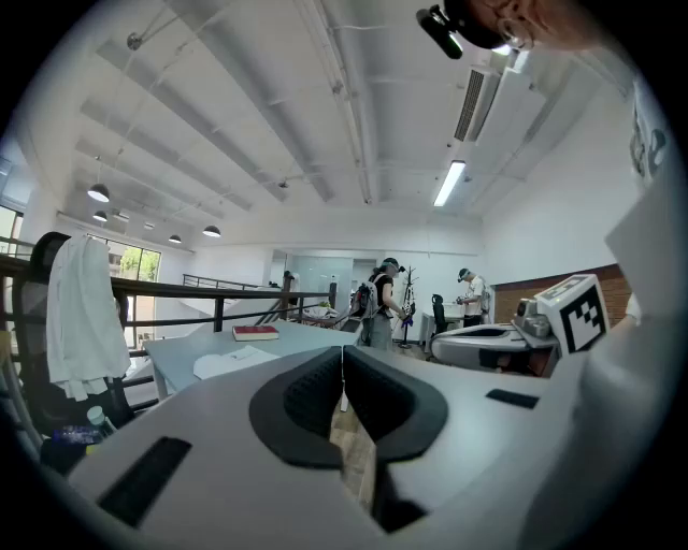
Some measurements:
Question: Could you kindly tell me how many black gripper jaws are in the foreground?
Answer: Two jaws.

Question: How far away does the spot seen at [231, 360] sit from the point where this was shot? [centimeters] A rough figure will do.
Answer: roughly 57 centimeters

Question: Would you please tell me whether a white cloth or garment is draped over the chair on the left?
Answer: Yes, a white cloth or garment is draped over the chair on the left.

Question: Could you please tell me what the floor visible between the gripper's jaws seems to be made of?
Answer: The floor seems to be made of wood or a wood-look material.

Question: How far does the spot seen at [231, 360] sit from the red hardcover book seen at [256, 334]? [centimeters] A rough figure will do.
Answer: roughly 34 centimeters

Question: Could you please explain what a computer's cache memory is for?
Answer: Cache memory keeps frequently used data close to the processor so it can be accessed more quickly.

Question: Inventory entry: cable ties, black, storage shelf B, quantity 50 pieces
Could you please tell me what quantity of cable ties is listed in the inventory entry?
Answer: 50 pieces

